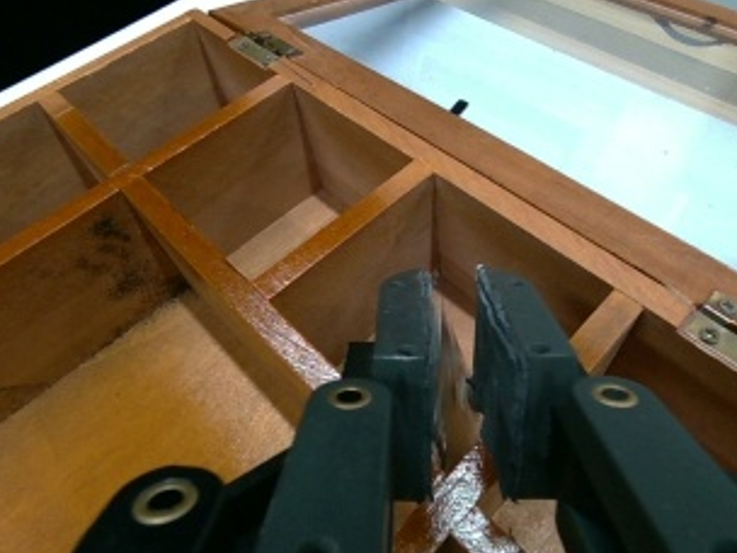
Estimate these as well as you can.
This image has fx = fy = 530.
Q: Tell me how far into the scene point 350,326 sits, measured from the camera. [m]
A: Approx. 0.157 m.
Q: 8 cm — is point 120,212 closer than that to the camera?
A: No.
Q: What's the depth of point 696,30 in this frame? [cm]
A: Approx. 23.2 cm.
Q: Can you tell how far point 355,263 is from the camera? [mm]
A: Approx. 141 mm.
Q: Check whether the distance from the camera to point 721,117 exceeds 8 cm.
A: Yes.
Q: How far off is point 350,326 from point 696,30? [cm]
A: Approx. 21.7 cm.
